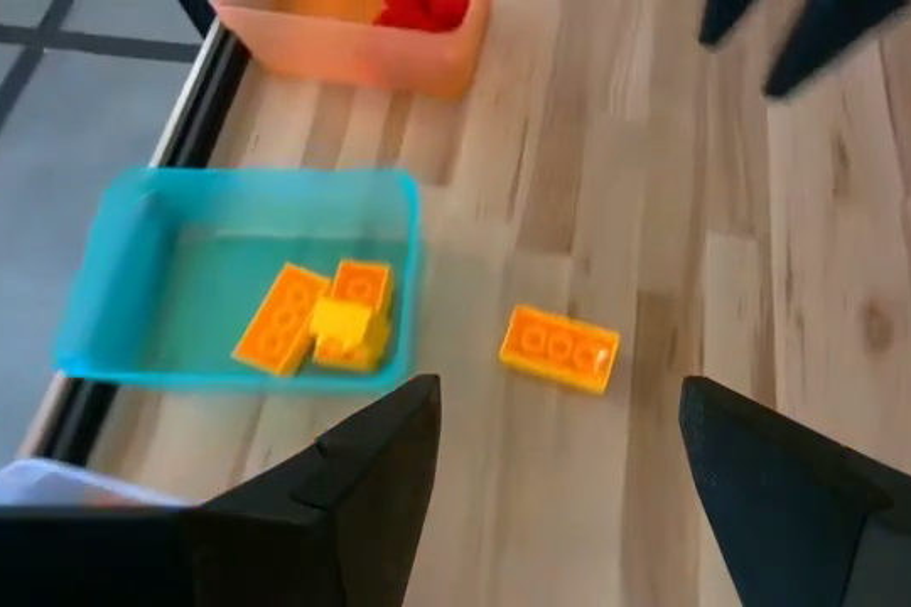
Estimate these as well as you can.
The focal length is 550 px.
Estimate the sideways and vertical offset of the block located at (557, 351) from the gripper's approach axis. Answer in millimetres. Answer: Right: 12 mm, then down: 79 mm
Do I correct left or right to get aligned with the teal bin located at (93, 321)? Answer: Left
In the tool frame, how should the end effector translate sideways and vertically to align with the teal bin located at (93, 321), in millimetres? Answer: Left: 248 mm, then down: 54 mm
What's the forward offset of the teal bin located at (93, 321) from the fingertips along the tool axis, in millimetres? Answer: Roughly 183 mm
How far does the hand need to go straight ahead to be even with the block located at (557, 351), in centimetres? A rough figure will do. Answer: Roughly 20 cm
